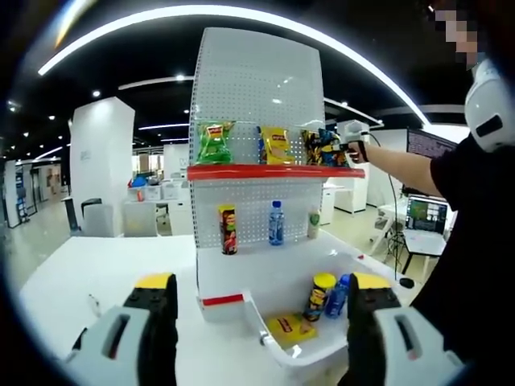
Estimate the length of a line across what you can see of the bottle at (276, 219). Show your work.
Physical size: about 21.0 cm
Endpoints: (276, 200), (276, 244)
Apparent size = 244 - 200 = 44 px
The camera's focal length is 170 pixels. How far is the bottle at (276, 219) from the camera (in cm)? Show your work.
Depth = focal length * physical size / apparent size = 170 * 21.0 / 44 = 81.1 cm
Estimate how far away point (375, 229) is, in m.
2.964
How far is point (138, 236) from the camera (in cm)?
145.0
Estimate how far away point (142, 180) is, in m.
2.229
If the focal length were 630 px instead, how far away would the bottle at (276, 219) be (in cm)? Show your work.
Depth = focal length * physical size / apparent size = 630 * 21.0 / 44 = 300.7 cm
